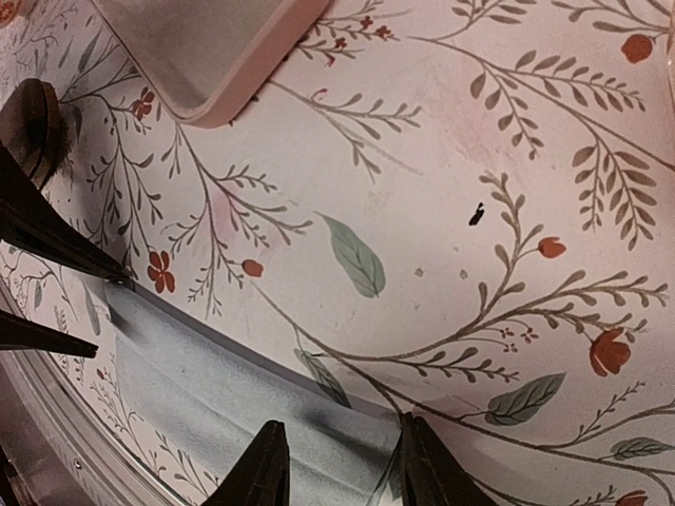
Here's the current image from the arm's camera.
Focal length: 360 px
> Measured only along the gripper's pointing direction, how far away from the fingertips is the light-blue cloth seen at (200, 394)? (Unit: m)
0.028
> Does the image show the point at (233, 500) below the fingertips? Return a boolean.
True
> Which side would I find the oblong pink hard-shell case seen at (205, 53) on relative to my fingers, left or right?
left
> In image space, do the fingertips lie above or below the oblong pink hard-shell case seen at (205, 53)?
Below
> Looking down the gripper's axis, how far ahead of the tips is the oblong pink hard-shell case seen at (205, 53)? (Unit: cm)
7.0
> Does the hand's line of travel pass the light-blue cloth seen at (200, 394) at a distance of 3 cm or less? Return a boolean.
False
